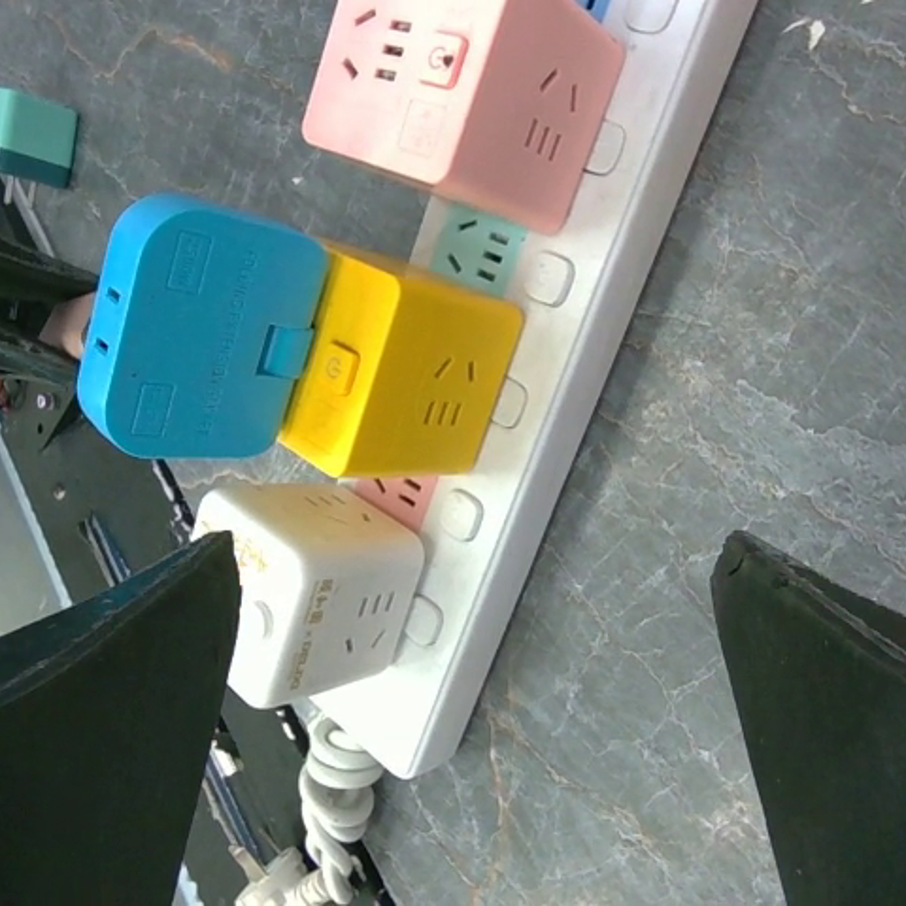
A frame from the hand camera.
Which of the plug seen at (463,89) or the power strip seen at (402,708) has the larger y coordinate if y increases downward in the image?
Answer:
The power strip
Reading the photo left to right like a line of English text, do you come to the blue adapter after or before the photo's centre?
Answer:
Before
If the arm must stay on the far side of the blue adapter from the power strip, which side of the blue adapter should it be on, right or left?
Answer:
Left
